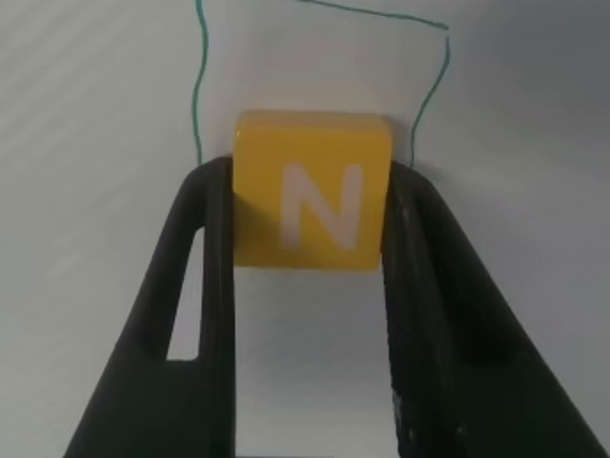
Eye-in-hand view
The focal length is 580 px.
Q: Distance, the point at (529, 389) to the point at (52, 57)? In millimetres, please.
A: Approx. 103mm.
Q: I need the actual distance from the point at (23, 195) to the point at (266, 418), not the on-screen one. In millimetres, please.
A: Approx. 89mm.
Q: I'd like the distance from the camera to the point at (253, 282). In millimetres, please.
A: Approx. 140mm.
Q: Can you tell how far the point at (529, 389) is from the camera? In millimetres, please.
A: Approx. 78mm.
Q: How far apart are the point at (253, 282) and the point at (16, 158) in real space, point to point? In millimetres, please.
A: Approx. 61mm.
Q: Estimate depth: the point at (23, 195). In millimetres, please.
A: Approx. 125mm.
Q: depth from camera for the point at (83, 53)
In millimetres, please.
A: Approx. 111mm.
